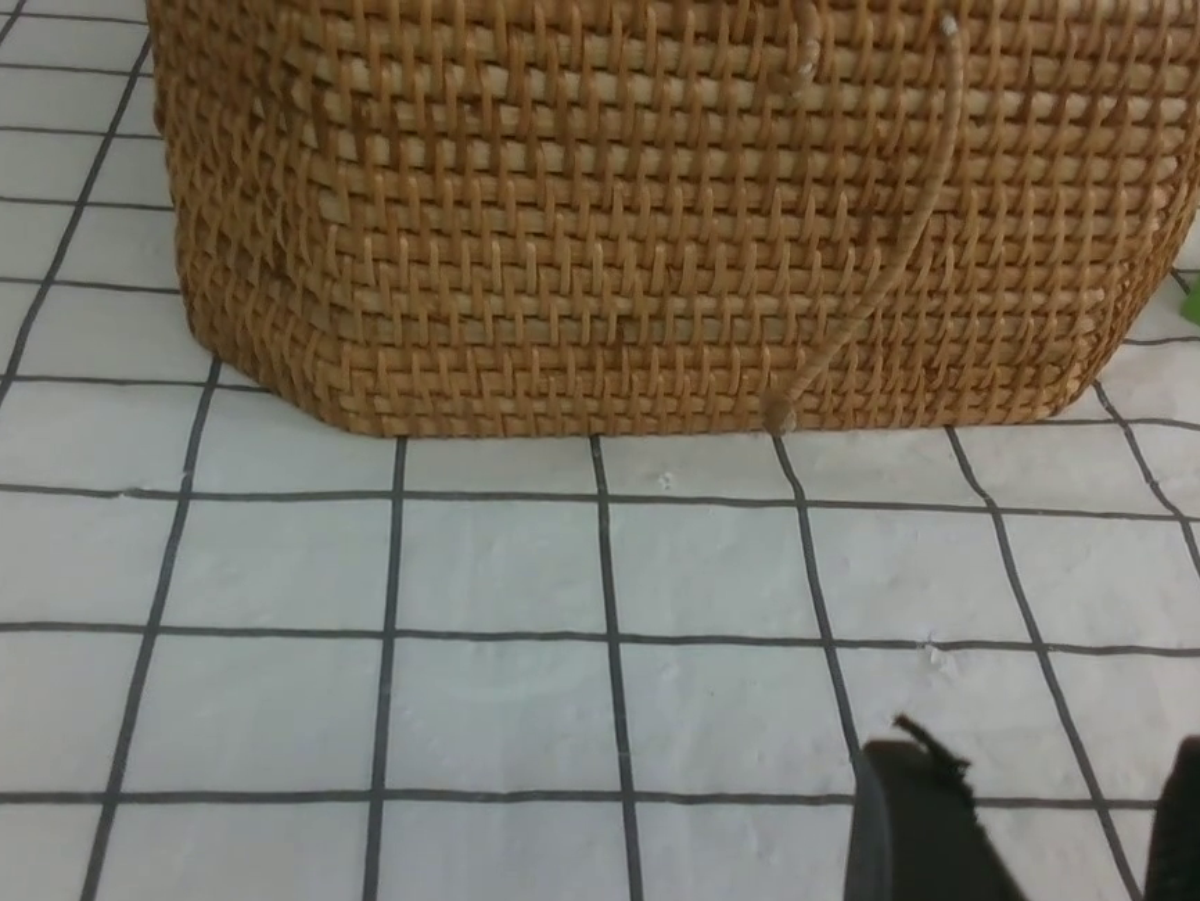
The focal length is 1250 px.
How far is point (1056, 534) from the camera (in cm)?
29.6
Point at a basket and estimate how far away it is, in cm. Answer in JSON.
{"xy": [643, 207], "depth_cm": 26.3}
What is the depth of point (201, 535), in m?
0.27
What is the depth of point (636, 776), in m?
0.24
